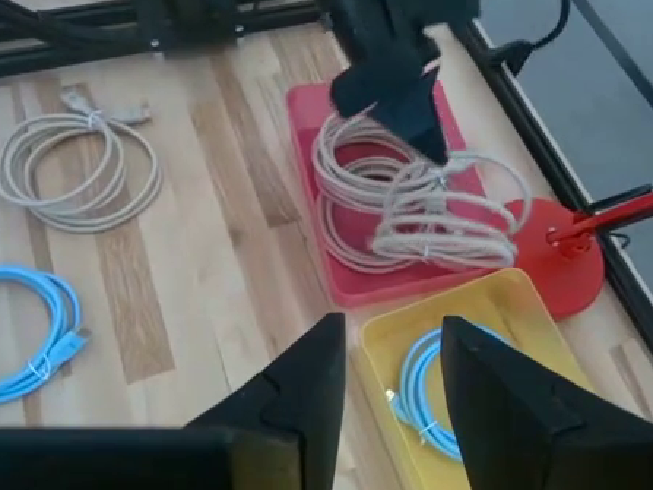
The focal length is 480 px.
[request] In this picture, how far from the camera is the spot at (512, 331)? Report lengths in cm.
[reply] 50.7 cm
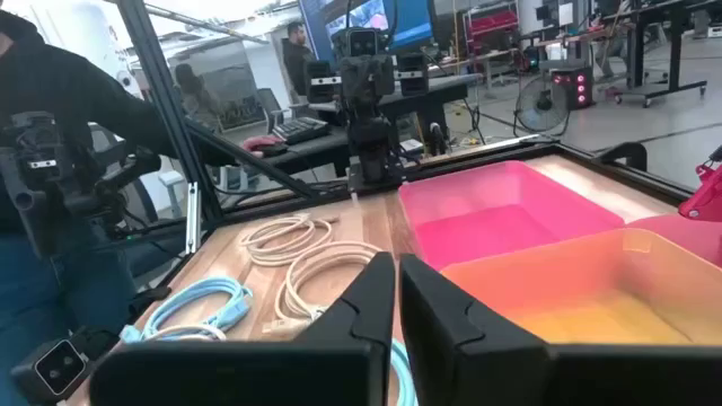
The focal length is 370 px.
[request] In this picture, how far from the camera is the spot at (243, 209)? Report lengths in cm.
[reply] 83.5 cm
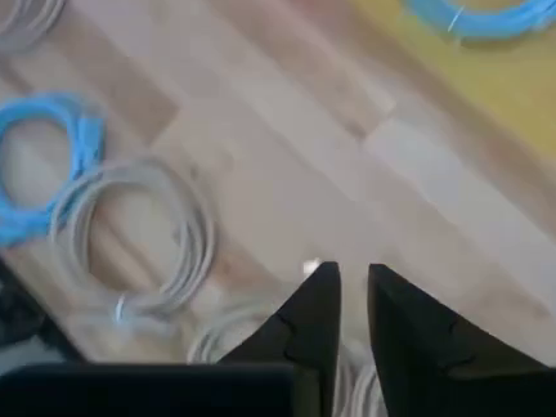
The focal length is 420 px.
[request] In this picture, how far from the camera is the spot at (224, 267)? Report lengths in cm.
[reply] 38.0 cm
